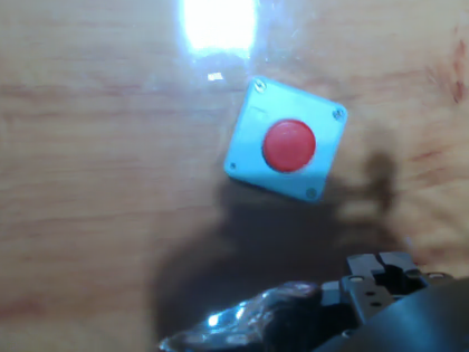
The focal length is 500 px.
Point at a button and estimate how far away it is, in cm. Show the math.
Pixel: (288, 142)
Opposite edges: (262, 146), (315, 146)
Apparent span = 315 - 262 = 53 px
True span ≈ 3.5 cm
Depth = focal length × true span / apparent span = 500 × 3.5 / 53 = 33.0 cm
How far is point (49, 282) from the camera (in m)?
0.413
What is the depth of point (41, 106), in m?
0.396
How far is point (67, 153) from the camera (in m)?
0.403
